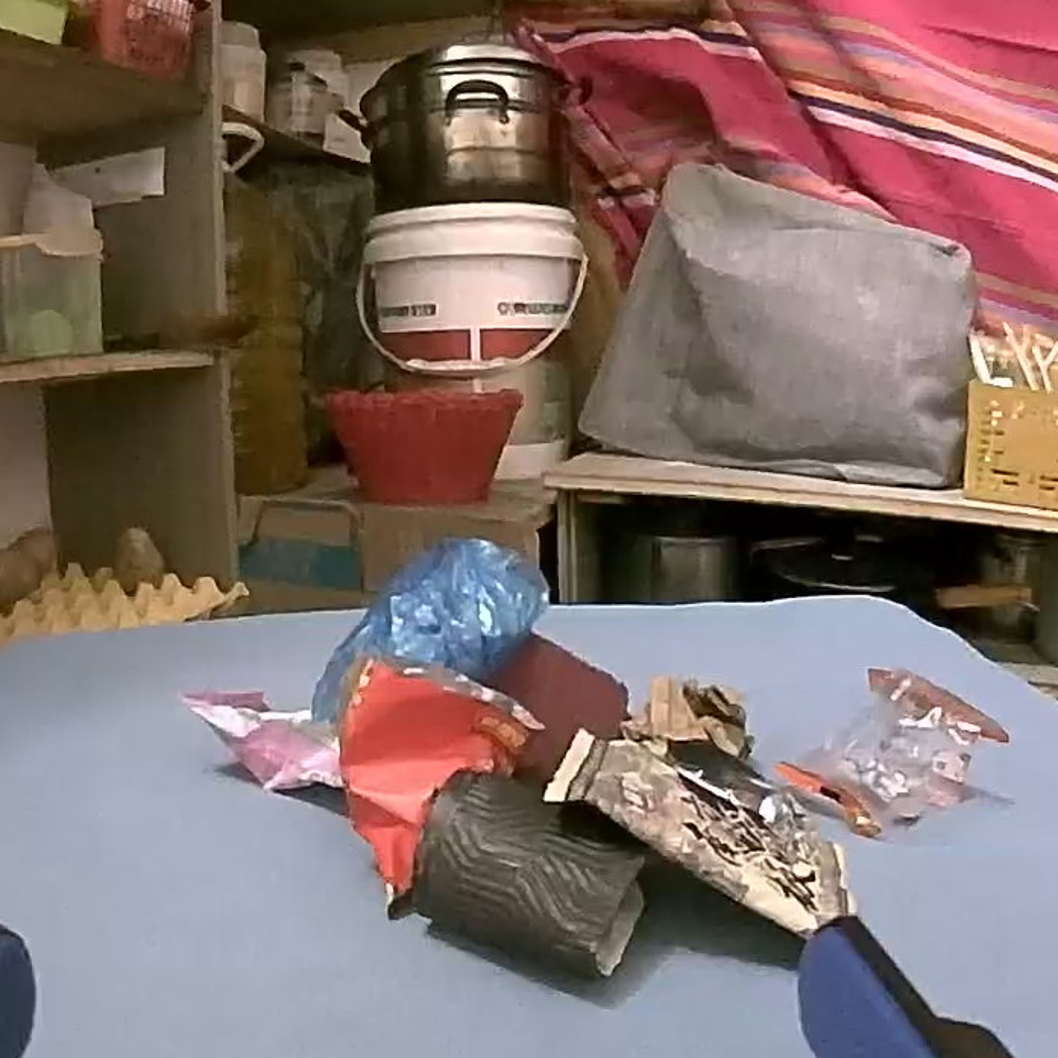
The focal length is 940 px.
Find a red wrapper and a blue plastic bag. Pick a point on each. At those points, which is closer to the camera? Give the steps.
Red wrapper: pixel (412, 726), depth ~ 35.4 cm
Blue plastic bag: pixel (463, 603), depth ~ 39.0 cm
Compare the depths: 35.4 < 39.0
Closer: red wrapper
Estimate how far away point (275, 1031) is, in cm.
28.1
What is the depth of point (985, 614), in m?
1.040
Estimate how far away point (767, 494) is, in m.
0.931
